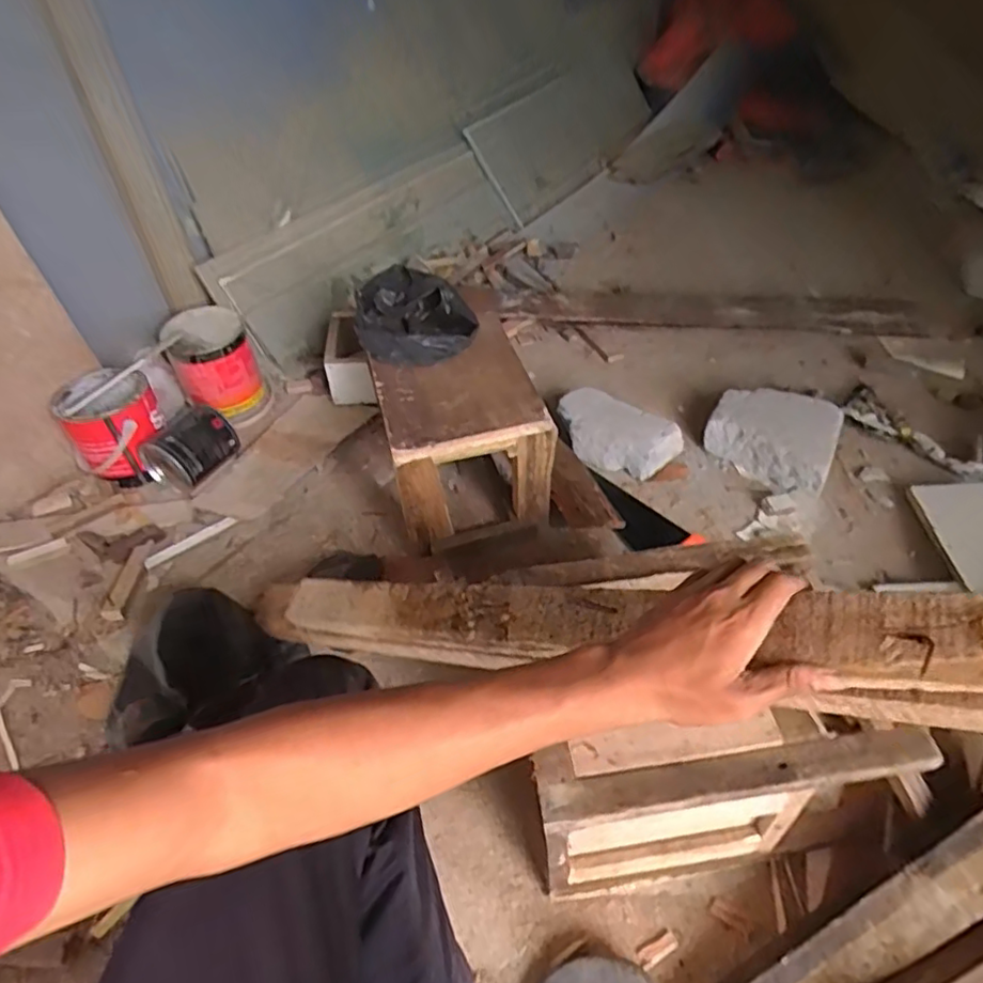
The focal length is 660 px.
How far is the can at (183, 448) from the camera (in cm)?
116.2
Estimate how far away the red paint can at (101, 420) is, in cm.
116.2
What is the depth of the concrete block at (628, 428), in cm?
116.4
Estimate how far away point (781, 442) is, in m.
1.098
